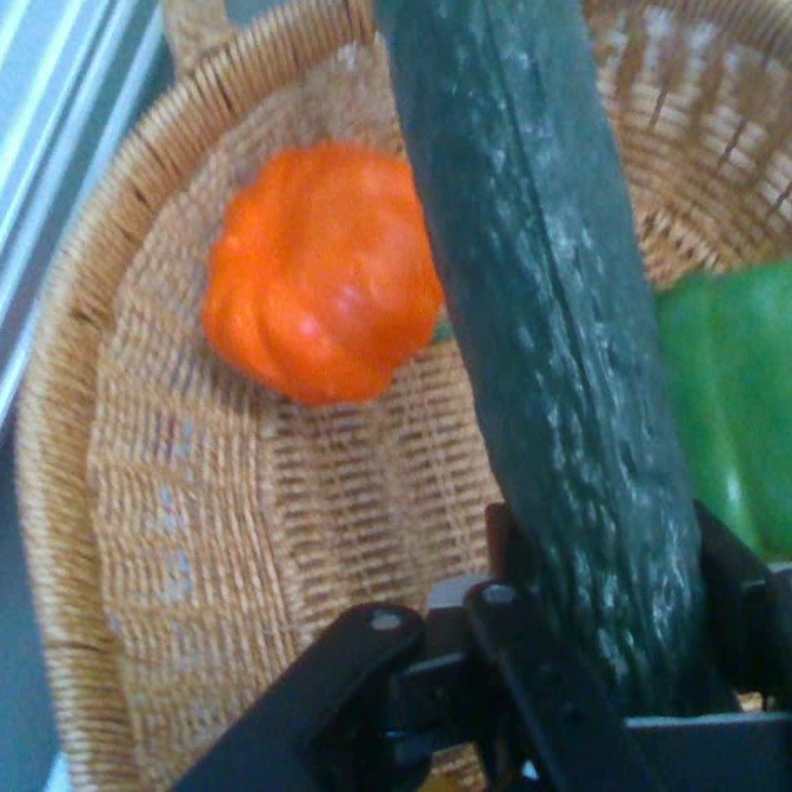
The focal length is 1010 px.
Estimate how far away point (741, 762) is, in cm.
10.6
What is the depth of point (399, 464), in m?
0.332
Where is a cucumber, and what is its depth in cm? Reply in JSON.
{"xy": [509, 137], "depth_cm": 15.6}
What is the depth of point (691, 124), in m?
0.336
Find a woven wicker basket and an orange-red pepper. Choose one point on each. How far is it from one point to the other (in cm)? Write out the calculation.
Woven wicker basket: pixel (205, 517), depth ≈ 32.8 cm
Orange-red pepper: pixel (324, 299), depth ≈ 29.6 cm
Difference across the image ≈ 8.0 cm
Depth difference = 32.8 − 29.6 = 3.2 cm
Distance = √(difference across the image² + depth difference²) = √(8.0² + 3.2²) = 8.6 cm
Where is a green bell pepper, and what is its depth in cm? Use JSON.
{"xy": [772, 345], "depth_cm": 26.5}
